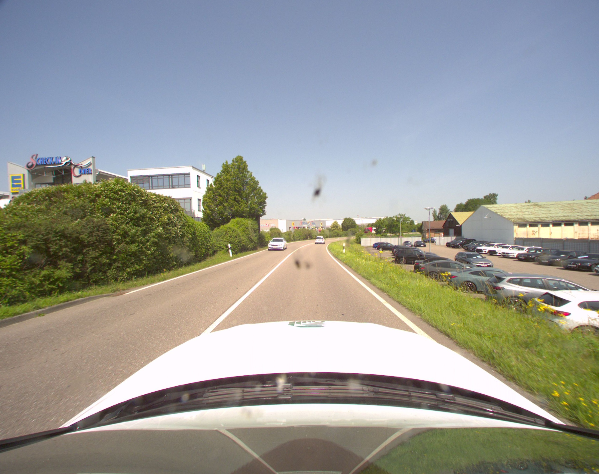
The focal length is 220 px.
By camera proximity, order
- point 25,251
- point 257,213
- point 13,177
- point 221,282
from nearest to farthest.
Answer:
1. point 25,251
2. point 221,282
3. point 257,213
4. point 13,177

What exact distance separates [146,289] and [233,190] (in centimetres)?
2039

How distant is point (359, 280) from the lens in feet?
26.0

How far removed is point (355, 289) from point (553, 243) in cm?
3880

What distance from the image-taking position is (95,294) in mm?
6027

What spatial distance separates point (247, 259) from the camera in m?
15.6

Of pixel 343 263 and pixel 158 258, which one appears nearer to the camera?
pixel 158 258

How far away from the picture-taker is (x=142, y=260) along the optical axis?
820cm

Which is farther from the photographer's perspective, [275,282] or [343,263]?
[343,263]

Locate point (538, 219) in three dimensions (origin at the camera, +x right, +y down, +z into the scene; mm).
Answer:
(35833, -2416, 34189)

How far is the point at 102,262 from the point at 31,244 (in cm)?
172

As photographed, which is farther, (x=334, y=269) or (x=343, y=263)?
(x=343, y=263)

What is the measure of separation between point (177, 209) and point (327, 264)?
8289mm

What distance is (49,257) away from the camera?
5.93 m

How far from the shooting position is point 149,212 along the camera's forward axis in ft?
29.1

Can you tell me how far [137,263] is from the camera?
26.5ft

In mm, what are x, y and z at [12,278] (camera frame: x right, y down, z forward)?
(-6374, 913, 4901)

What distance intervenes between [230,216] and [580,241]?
4114 cm

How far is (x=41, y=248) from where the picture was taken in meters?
5.48

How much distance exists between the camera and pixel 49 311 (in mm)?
4780

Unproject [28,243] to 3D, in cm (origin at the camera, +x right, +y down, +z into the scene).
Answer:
(-649, 17, 529)

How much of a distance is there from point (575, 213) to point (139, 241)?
54.8 meters

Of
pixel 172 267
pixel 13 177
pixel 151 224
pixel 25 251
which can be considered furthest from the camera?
pixel 13 177
